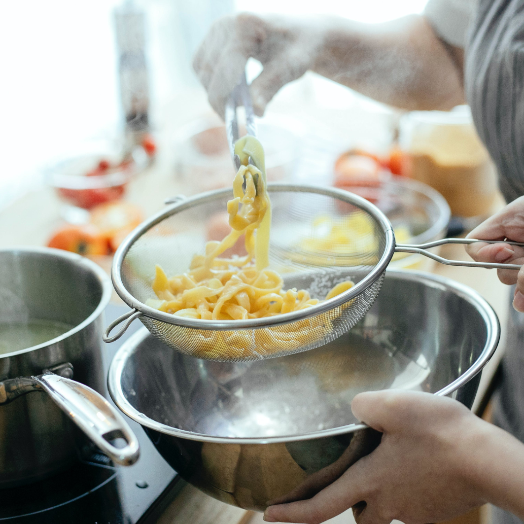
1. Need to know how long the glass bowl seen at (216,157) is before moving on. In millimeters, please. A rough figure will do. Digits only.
162
